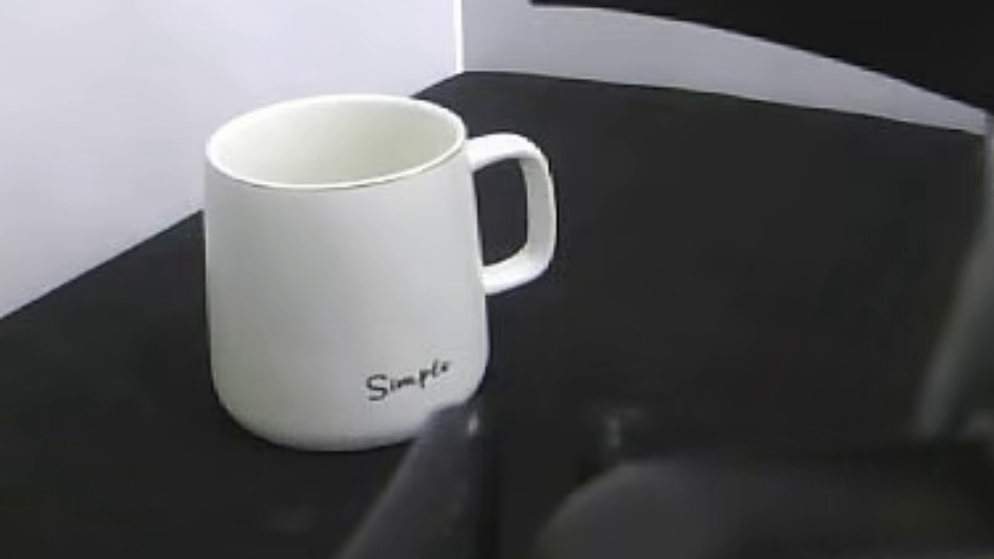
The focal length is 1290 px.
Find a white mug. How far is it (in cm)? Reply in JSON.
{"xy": [354, 262], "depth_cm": 38.7}
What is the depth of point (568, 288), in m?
0.50
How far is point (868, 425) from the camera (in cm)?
40.9
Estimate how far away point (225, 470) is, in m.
0.40
